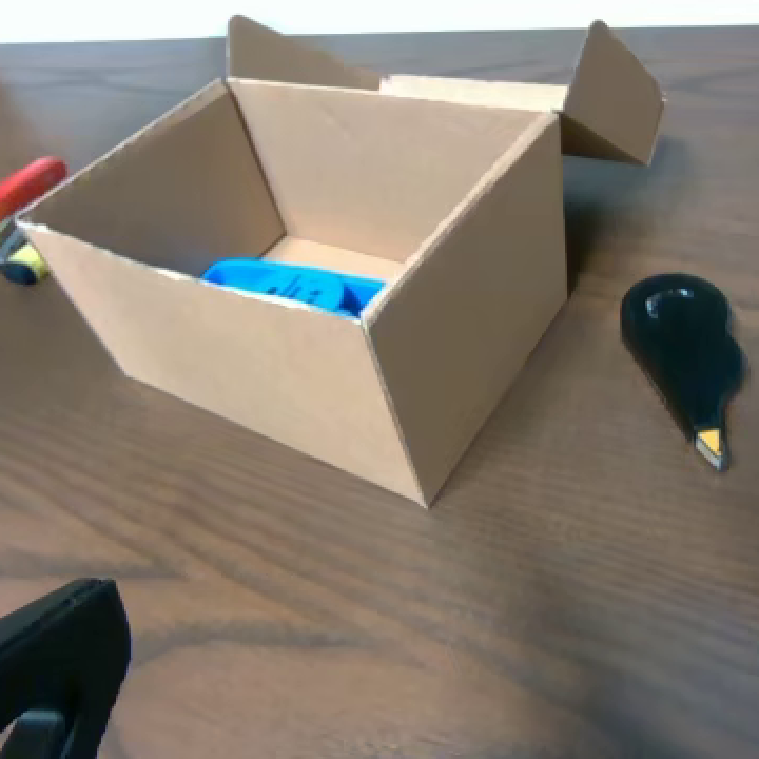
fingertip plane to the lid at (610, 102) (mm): 249
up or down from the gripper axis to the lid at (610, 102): up
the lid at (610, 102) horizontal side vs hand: right
